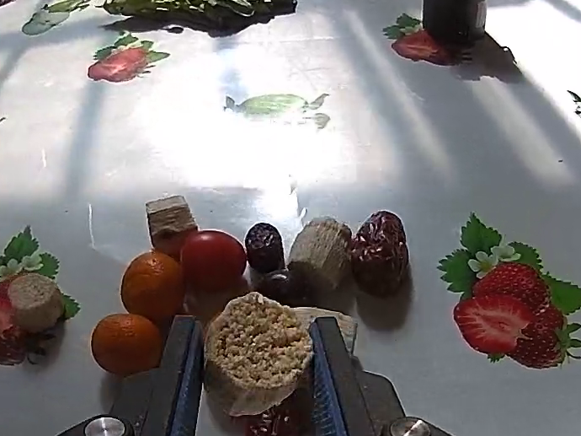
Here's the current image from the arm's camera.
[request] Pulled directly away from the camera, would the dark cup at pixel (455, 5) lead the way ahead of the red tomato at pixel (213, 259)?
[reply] Yes
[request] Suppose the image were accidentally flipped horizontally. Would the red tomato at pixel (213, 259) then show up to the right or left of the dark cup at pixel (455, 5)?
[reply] Right
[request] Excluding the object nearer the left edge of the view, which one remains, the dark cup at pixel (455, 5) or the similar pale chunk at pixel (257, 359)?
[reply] The dark cup
